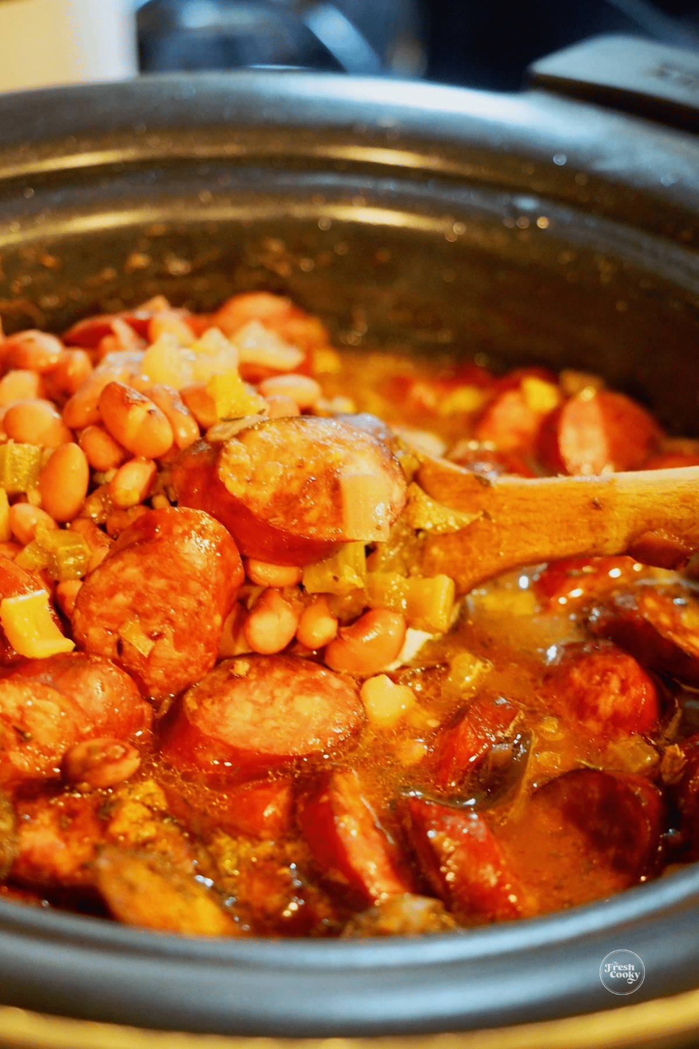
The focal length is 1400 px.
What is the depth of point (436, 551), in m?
0.258
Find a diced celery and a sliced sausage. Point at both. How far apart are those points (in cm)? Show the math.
Diced celery: at (414, 598), depth ≈ 25.3 cm
Sliced sausage: at (296, 487), depth ≈ 23.3 cm
Offset across the image ≈ 2.8 cm
Depth offset = 25.3 − 23.3 = 2.0 cm
Straight-line distance = √(offset across the image² + depth offset²) = √(2.8² + 2.0²) = 3.4 cm
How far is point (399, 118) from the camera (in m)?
0.309
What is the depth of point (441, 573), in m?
0.258
